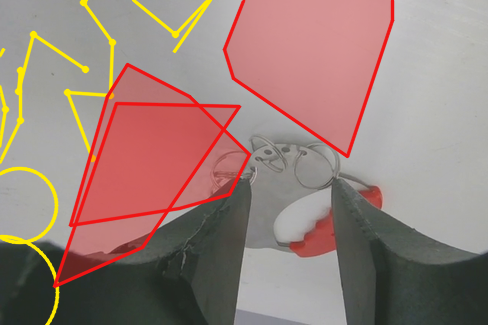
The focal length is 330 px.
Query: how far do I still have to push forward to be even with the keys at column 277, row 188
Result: 2.3 cm forward.
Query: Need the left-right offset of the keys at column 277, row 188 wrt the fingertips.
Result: That's 0.7 cm left.
